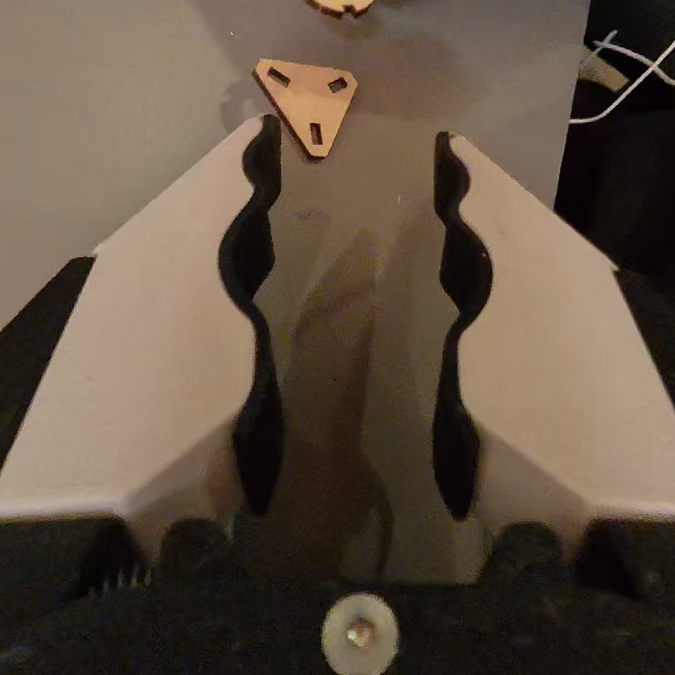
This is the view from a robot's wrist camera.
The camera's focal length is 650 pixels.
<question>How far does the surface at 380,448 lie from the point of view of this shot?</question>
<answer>16.2 cm</answer>
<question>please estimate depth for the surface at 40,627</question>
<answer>5.8 cm</answer>
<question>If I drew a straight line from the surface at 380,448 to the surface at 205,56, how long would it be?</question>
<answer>10.4 cm</answer>
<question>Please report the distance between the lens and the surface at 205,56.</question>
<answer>15.2 cm</answer>
